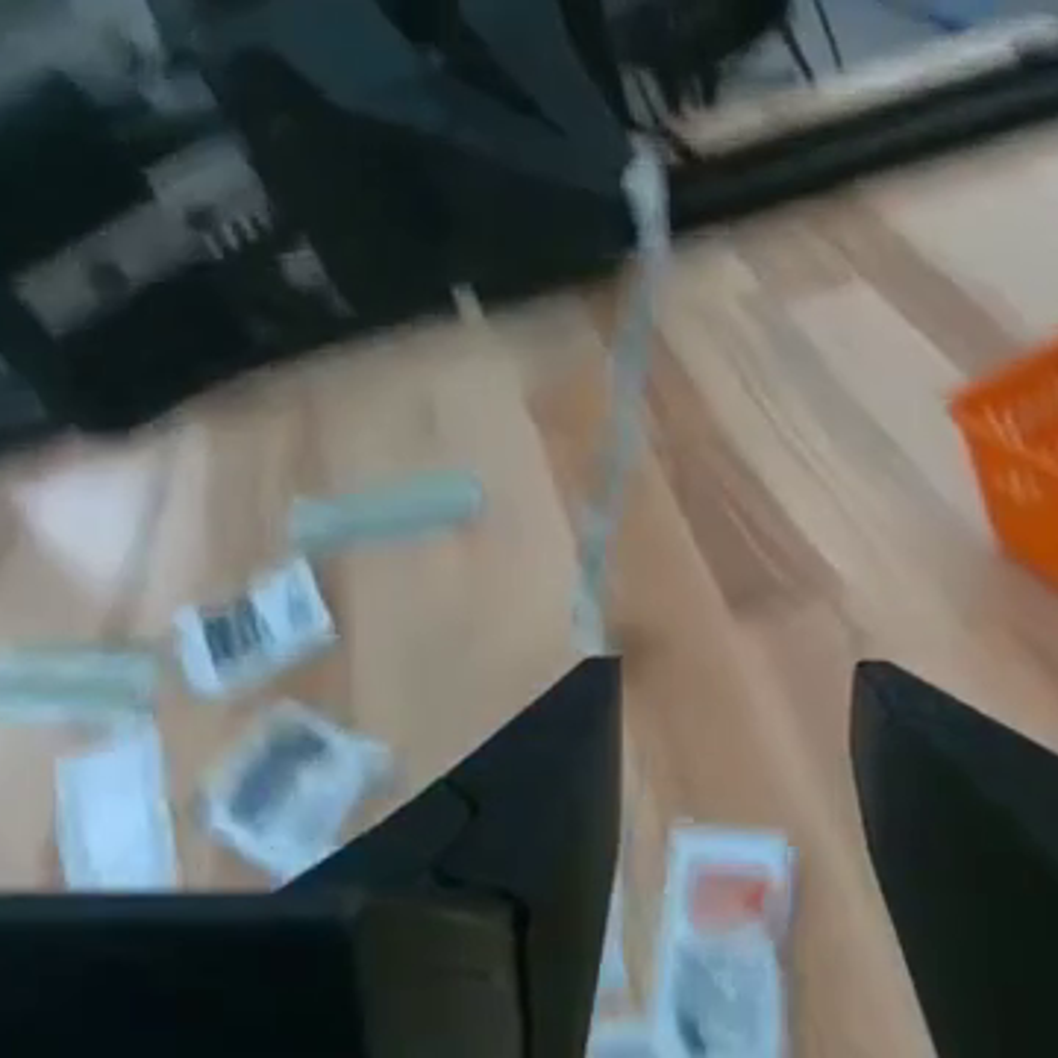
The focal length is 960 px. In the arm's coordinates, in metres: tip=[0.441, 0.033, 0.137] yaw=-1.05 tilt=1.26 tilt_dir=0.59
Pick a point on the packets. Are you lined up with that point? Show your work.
Packets: pixel (257, 630)
Where the gripper would land if lowered vertically: below the picture
Offset right in the picture ≈ -0.201 m
Offset up in the picture ≈ 0.188 m
Picture right, in the arm's axes = (cos(yaw), sin(yaw)) = (cos(-1.05), sin(-1.05)) = (0.498, -0.867)
Picture up, in the arm's axes = (-sin(yaw), cos(yaw)) = (0.867, 0.498)
Move = offset right * picture right + offset up * picture up = -0.201 * (0.498, -0.867) + 0.188 * (0.867, 0.498) = (0.063, 0.268) m
Target = tip + move = (0.441, 0.033) + (0.063, 0.268) = (0.504, 0.301) m
Length of the move = sqrt(0.063^2 + 0.268^2) = 0.275 m
Lined up (within 0.02 m)? 0.275 >= 0.02, so no
